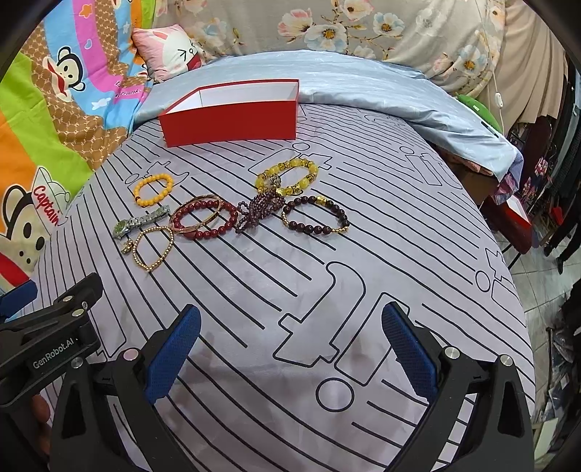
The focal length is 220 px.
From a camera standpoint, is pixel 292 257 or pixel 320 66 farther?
pixel 320 66

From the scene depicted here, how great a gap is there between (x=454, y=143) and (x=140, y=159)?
701mm

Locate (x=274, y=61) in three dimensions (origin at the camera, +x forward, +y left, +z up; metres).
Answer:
(0.753, 0.076, 0.811)

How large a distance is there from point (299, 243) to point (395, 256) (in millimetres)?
91

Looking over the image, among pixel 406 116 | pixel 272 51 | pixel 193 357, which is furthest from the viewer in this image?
pixel 272 51

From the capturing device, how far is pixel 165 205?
0.226m

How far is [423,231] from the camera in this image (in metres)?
0.211

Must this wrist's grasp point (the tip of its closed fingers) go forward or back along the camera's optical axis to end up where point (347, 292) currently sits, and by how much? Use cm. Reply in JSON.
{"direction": "forward", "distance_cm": 4.4}

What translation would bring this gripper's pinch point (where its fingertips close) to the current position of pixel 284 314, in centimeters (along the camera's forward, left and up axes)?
(3.3, 0.7, -1.6)

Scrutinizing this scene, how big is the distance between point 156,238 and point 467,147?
27.25 inches

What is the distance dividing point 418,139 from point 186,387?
507 millimetres

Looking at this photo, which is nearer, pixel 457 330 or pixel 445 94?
pixel 457 330

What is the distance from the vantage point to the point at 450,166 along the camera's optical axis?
1.621 ft

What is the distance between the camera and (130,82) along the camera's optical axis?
490 mm

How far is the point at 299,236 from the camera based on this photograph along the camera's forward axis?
0.209m

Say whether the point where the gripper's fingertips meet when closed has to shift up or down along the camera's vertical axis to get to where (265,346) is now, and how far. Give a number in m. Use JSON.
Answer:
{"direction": "down", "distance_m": 0.035}

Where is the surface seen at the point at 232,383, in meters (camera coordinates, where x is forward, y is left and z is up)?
(0.128, 0.041, -0.095)

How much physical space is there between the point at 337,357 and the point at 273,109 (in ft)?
1.029

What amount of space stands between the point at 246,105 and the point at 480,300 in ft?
1.242

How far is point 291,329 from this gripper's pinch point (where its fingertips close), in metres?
0.036

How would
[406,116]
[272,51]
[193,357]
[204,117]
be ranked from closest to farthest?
[193,357], [204,117], [406,116], [272,51]

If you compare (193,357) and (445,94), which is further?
(445,94)

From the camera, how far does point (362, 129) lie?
356mm

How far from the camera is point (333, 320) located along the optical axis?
0.159 m

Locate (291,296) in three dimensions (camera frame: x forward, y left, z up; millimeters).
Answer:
(172, 1, -40)

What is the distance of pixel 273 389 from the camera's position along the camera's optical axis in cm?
12.8

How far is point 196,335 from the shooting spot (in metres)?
0.106
